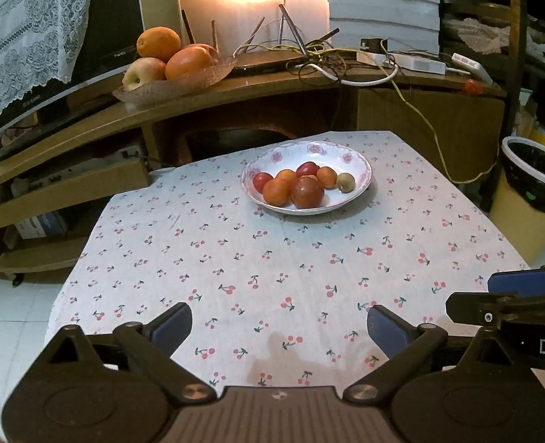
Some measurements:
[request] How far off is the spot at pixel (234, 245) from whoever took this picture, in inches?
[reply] 13.5 in.
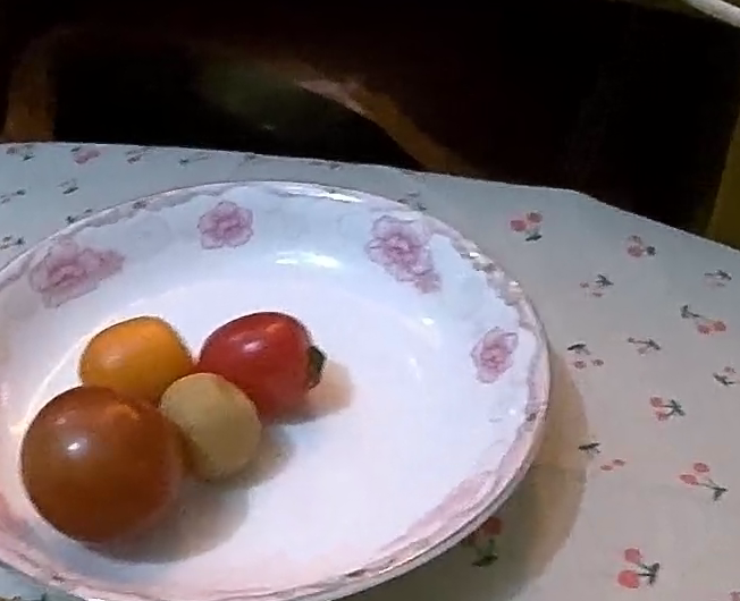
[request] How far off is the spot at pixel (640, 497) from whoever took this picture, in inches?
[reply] 9.5 in.
